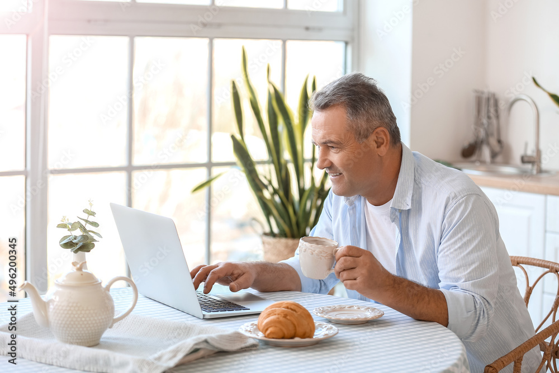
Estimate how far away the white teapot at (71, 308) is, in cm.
226.8
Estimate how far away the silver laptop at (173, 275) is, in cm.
253.4
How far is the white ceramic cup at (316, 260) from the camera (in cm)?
248.7
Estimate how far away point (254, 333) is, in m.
2.35
